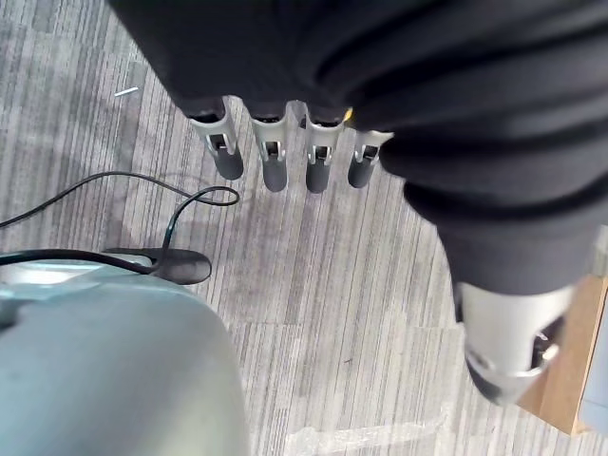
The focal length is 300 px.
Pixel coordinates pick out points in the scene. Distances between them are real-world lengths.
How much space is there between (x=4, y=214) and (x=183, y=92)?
0.589 metres

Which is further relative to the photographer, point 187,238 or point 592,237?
point 187,238

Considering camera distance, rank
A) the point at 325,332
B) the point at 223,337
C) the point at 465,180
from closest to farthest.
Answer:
the point at 465,180
the point at 223,337
the point at 325,332

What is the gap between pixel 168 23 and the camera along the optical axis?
74 mm

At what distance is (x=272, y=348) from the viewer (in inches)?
25.65

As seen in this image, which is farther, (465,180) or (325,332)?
(325,332)

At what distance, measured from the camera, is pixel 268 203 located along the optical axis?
0.622 meters

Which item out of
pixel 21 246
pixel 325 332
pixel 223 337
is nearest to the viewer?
pixel 223 337

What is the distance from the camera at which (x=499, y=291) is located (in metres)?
0.075

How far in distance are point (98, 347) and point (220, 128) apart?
117 millimetres

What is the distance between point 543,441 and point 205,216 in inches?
52.22

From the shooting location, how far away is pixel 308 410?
27.34 inches

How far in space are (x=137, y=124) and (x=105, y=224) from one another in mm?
189

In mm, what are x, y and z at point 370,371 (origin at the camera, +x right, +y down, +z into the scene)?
(144, 312, 745)

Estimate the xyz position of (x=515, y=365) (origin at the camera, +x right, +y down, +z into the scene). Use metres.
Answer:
(0.063, 0.037, 0.093)

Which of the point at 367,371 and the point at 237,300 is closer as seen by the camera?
the point at 237,300

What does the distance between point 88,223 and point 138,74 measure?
0.922 feet

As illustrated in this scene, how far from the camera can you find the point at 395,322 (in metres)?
0.759

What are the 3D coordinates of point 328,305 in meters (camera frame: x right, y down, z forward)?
(0.038, 0.136, 0.688)

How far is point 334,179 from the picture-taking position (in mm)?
667

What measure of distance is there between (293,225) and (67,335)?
0.516 m

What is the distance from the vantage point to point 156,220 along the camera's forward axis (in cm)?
55.9

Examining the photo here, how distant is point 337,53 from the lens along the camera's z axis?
65 mm
